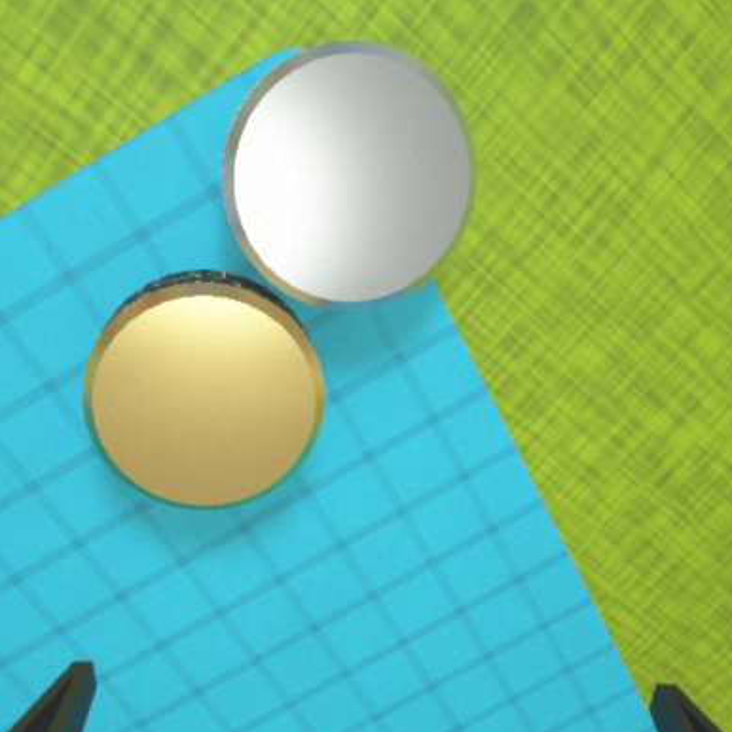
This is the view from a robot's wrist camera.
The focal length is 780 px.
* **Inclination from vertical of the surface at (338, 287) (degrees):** 90
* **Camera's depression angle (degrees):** 71
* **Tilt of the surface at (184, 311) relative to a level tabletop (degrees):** 0
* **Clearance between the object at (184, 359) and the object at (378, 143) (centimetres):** 0.5
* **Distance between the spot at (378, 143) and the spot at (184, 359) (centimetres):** 9.5
